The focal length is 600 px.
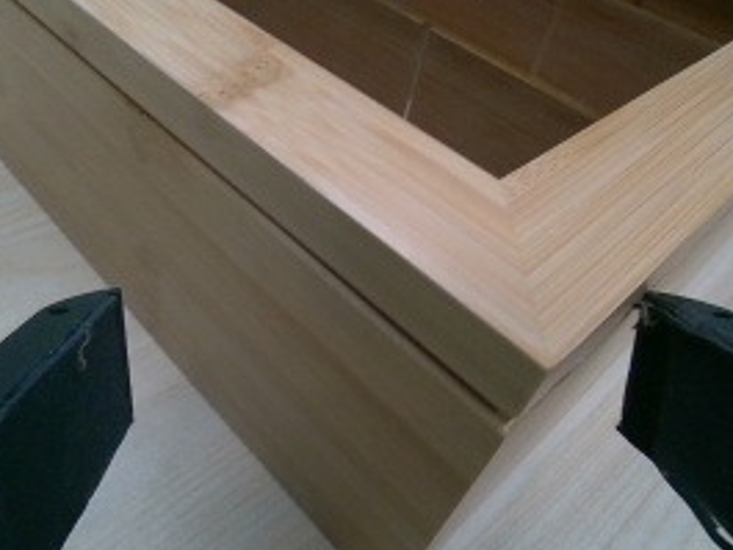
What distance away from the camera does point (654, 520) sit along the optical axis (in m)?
0.15

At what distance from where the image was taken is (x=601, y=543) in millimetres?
145

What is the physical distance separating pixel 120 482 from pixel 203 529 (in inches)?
0.88

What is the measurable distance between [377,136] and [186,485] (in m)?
0.10

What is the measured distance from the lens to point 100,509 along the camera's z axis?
0.13 m

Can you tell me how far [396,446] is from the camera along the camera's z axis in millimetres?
95

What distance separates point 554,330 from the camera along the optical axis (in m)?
0.07

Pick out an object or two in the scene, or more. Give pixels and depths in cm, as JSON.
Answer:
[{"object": "tea box", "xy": [347, 236], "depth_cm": 7.1}]

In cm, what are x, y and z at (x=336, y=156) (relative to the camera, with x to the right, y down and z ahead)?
(-0.4, -1.5, 7.5)

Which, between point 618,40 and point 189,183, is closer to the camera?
point 189,183

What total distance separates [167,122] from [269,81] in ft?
0.06

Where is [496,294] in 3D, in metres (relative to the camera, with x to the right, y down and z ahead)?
(0.015, 0.002, 0.069)

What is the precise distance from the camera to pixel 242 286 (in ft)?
0.36

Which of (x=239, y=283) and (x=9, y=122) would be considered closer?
(x=239, y=283)

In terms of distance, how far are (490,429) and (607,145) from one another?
4.5 centimetres

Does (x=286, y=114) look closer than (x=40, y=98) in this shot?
Yes

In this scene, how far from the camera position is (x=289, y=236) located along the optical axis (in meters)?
0.09

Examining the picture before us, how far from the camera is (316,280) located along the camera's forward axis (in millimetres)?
90
